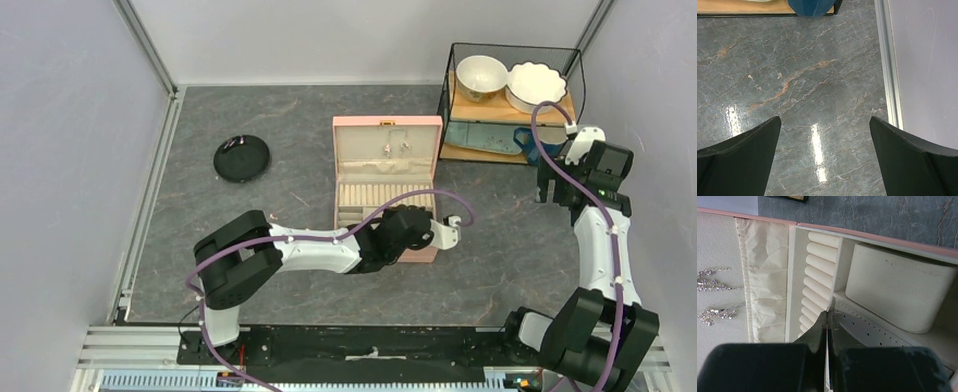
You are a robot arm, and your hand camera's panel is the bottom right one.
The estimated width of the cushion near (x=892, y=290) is 1.7 inches.
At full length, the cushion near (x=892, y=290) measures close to 2.6 inches.
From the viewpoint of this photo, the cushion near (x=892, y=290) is 4.0 inches away.
